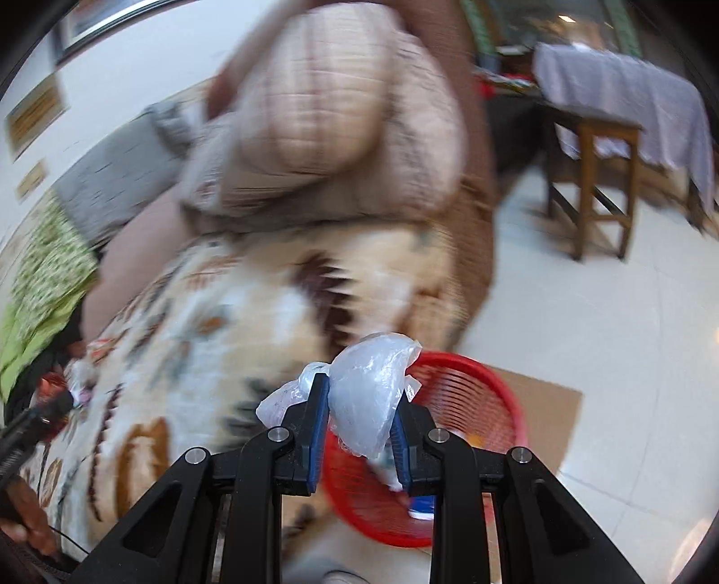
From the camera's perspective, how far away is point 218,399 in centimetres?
23.1

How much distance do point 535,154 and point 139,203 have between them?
1917 mm

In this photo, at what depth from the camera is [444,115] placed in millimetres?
274

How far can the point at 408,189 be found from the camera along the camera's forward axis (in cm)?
28.5

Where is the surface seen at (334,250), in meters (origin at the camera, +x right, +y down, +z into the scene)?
(-0.024, -0.071, 0.322)

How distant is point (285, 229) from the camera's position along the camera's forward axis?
44.1 cm

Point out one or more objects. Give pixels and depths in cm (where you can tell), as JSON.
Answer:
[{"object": "wooden stool", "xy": [602, 180]}, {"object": "red basket", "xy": [459, 404], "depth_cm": 29.1}, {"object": "crumpled clear plastic bag", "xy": [369, 400]}, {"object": "cloth-covered table", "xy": [629, 95]}]

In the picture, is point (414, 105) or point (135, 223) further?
point (135, 223)

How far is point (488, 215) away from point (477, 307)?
16.9cm

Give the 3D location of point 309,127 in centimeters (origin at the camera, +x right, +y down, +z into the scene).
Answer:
(-3.9, -15.8, 19.8)

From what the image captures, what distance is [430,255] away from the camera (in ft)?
1.059

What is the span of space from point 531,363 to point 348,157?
0.574 metres

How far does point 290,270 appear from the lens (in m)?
0.323

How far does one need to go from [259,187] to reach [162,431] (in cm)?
29.2

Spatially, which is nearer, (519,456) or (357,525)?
(519,456)

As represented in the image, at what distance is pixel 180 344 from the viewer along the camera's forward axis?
1.018 ft

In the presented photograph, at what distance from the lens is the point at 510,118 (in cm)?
81.5
